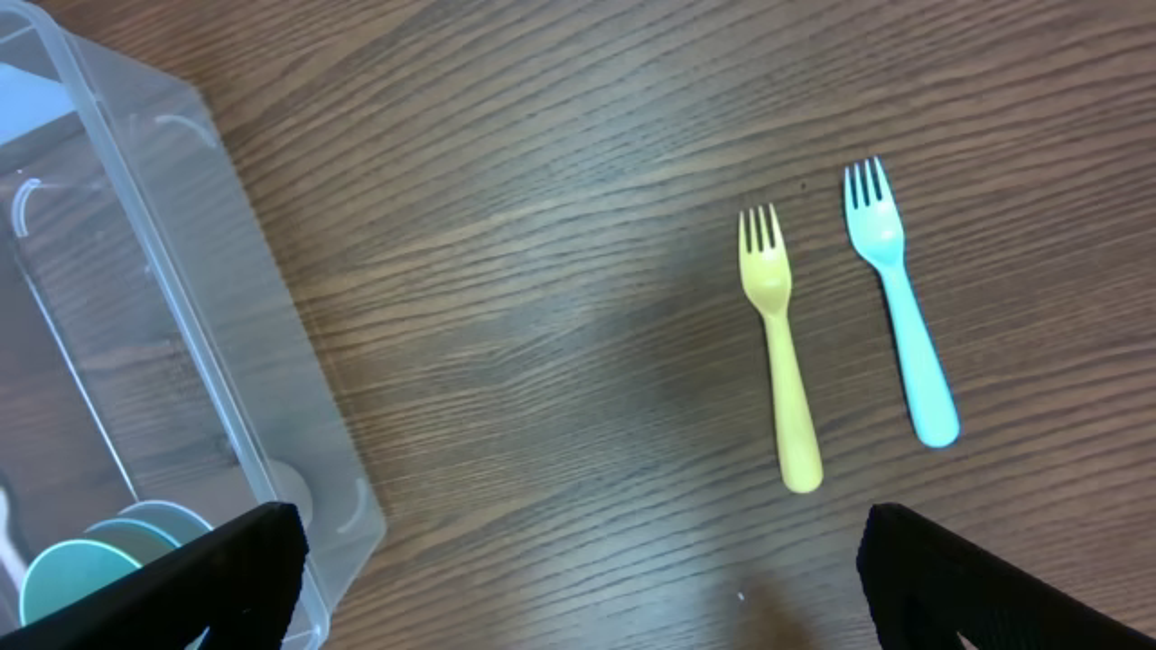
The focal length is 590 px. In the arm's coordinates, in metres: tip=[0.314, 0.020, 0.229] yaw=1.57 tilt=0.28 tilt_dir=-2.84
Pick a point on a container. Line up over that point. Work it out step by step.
Container: pixel (167, 399)
Where the gripper would land: (612, 316)
Gap right in the picture ≈ -0.283 m
Gap up in the picture ≈ -0.060 m
Picture right, in the arm's axes = (cos(yaw), sin(yaw)) = (cos(1.57), sin(1.57)) = (0.001, 1.000)
Picture up, in the arm's axes = (-sin(yaw), cos(yaw)) = (-1.000, 0.001)
Move = gap right × picture right + gap up × picture up = -0.283 × (0.001, 1.000) + (-0.060) × (-1.000, 0.001) = (0.060, -0.283) m
New position = tip + move = (0.314, 0.020) + (0.060, -0.283) = (0.374, -0.263) m
Length of the move = √(0.060² + (-0.283)²) = 0.289 m
Lined up before the move (within 0.02 m)? 0.289 ≥ 0.02, so no
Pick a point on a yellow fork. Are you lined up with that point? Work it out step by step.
Yellow fork: pixel (764, 264)
Where the gripper would land: (612, 316)
Gap right in the picture ≈ 0.080 m
Gap up in the picture ≈ 0.031 m
Picture right, in the arm's axes = (cos(yaw), sin(yaw)) = (cos(1.57), sin(1.57)) = (0.001, 1.000)
Picture up, in the arm's axes = (-sin(yaw), cos(yaw)) = (-1.000, 0.001)
Move = gap right × picture right + gap up × picture up = 0.080 × (0.001, 1.000) + 0.031 × (-1.000, 0.001) = (-0.031, 0.080) m
New position = tip + move = (0.314, 0.020) + (-0.031, 0.080) = (0.283, 0.100) m
Length of the move = √((-0.031)² + 0.080²) = 0.086 m
Lined up (within 0.02 m)? 0.086 ≥ 0.02, so no
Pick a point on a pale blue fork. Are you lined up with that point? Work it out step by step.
Pale blue fork: pixel (869, 201)
Where the gripper would land: (612, 316)
Gap right in the picture ≈ 0.131 m
Gap up in the picture ≈ 0.064 m
Picture right, in the arm's axes = (cos(yaw), sin(yaw)) = (cos(1.57), sin(1.57)) = (0.001, 1.000)
Picture up, in the arm's axes = (-sin(yaw), cos(yaw)) = (-1.000, 0.001)
Move = gap right × picture right + gap up × picture up = 0.131 × (0.001, 1.000) + 0.064 × (-1.000, 0.001) = (-0.064, 0.131) m
New position = tip + move = (0.314, 0.020) + (-0.064, 0.131) = (0.250, 0.151) m
Length of the move = √((-0.064)² + 0.131²) = 0.146 m
Lined up (within 0.02 m)? 0.146 ≥ 0.02, so no
